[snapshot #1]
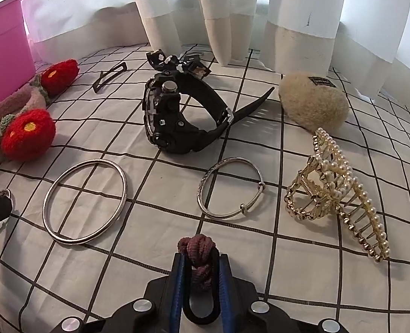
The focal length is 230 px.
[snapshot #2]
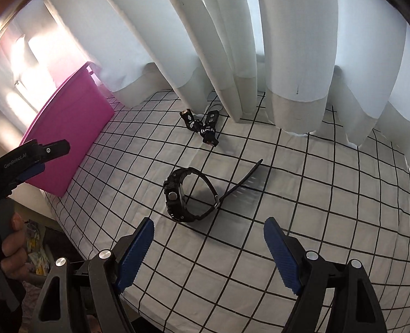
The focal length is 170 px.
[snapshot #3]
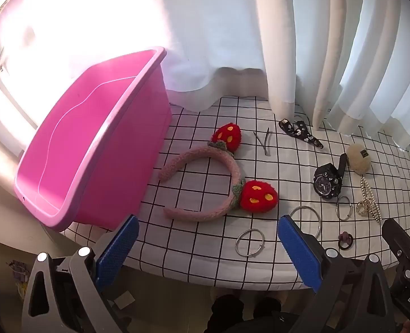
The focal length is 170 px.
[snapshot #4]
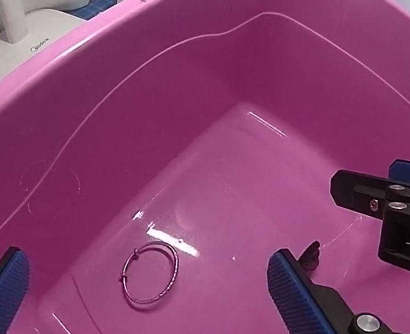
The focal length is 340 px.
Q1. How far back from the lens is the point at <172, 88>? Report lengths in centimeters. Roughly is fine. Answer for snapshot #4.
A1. around 23 centimeters

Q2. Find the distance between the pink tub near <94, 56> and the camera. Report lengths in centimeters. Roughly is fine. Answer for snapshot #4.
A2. around 14 centimeters

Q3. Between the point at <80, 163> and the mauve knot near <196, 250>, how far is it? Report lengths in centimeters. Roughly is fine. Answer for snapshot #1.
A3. around 12 centimeters

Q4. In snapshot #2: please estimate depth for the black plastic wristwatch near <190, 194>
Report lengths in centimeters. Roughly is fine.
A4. around 24 centimeters

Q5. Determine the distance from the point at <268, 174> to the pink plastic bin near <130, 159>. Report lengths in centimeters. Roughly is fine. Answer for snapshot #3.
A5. around 25 centimeters

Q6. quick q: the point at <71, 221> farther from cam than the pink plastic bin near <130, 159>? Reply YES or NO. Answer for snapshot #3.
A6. NO

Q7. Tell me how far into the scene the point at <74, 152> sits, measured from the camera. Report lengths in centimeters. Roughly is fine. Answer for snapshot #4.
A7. around 17 centimeters

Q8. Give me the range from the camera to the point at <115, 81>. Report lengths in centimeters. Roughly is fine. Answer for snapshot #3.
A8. around 36 centimeters

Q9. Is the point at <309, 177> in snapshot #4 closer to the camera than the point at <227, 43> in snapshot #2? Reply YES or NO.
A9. NO

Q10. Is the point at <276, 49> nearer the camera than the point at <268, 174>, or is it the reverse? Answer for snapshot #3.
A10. the point at <276, 49>

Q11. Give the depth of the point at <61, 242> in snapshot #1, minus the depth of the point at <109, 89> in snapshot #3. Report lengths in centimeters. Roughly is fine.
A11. -25 centimeters

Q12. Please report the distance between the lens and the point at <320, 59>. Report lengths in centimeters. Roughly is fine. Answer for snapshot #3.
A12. around 23 centimeters

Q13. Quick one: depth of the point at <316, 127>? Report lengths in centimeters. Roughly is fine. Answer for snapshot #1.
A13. around 19 centimeters

